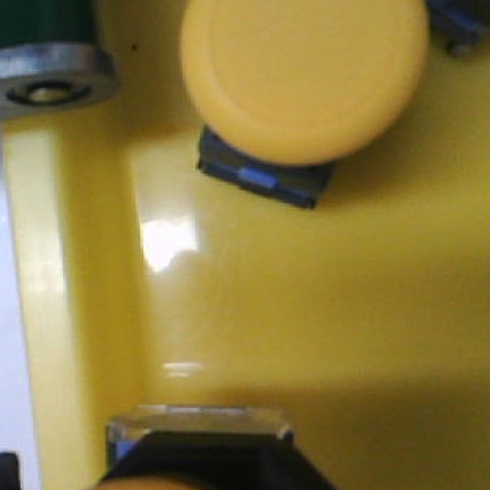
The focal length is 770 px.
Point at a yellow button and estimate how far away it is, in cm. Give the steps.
Location: (303, 52)
Endpoints: (180, 51), (426, 51)
Size in the image = 426 - 180 = 246 px
Actual size ~ 4.0 cm
Depth = focal length * actual size / size in the image = 770 * 4.0 / 246 = 12.5 cm
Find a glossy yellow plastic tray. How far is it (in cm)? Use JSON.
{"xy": [440, 323], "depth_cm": 19.5}
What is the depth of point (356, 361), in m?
0.198
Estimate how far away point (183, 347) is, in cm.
20.4
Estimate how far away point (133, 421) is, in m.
0.155
